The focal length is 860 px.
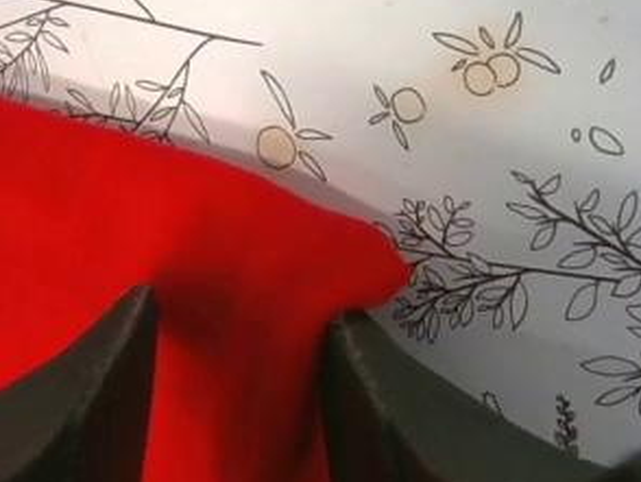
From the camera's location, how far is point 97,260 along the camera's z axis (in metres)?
0.158

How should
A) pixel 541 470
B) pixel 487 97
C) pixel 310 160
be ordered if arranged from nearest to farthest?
1. pixel 541 470
2. pixel 487 97
3. pixel 310 160

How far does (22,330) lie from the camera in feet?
0.581

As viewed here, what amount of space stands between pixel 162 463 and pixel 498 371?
6.3 centimetres

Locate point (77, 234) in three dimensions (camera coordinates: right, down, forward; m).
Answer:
(-0.046, -0.001, 0.159)

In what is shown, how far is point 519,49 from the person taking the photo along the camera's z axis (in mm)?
126

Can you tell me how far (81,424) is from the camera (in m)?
0.085

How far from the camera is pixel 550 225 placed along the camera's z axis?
12.9 centimetres

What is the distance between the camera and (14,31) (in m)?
0.186

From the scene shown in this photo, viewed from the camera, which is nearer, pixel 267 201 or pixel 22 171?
pixel 267 201

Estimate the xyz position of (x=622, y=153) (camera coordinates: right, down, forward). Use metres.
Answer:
(0.041, -0.012, 0.121)

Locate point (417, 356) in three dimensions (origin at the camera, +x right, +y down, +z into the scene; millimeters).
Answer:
(16, 19, 147)

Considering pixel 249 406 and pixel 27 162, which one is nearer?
pixel 249 406

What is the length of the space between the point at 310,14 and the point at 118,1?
4.6cm

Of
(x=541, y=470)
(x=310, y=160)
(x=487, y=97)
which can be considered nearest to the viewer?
(x=541, y=470)

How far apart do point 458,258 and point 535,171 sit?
19 mm

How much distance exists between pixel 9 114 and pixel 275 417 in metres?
0.087

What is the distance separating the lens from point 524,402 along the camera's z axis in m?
0.139

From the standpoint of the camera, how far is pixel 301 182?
15.2 centimetres

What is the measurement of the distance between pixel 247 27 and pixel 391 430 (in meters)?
0.089

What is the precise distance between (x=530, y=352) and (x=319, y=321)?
33 mm

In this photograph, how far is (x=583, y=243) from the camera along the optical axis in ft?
0.418

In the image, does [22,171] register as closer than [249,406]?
No
